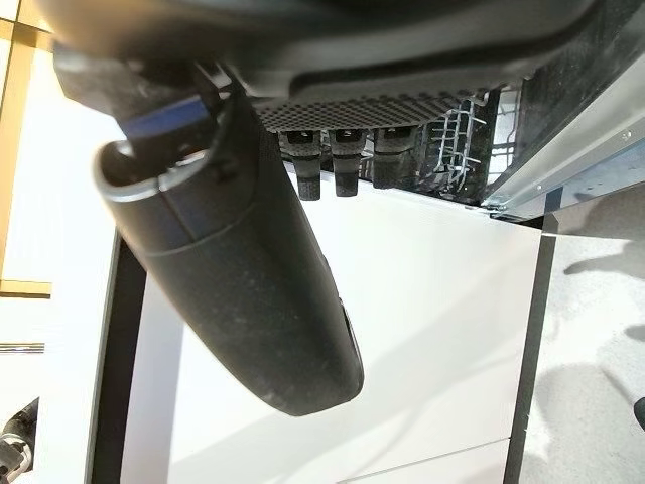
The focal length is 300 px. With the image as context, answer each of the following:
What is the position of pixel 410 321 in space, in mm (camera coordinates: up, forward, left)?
(-111, 488, -143)

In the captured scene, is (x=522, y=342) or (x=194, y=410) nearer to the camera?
(x=194, y=410)

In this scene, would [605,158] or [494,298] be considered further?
[494,298]

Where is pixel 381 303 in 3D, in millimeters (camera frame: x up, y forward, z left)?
(-77, 458, -90)

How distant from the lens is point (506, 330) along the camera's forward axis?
0.627 m

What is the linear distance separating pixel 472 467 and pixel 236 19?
0.763m

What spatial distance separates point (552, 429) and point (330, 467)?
0.512m

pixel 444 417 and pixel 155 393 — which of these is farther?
pixel 444 417

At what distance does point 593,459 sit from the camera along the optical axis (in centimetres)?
56.8

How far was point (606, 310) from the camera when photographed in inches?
22.76

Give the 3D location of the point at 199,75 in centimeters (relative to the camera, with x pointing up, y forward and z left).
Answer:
(2.7, 4.7, 1.9)

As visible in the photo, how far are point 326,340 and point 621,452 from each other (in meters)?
0.785

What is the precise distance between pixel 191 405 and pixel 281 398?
0.304 m

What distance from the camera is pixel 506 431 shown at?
0.640 m

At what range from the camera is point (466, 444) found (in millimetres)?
571

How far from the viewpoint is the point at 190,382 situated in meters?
0.328

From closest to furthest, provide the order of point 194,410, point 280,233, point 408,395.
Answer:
point 280,233 < point 194,410 < point 408,395

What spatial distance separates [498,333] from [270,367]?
26.14 inches

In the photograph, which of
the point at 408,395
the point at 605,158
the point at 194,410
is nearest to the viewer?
the point at 605,158

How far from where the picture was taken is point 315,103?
64 mm

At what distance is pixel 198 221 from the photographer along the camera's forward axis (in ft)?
0.170

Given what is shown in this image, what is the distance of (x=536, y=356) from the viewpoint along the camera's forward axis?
0.644 metres

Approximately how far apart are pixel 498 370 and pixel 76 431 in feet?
2.217
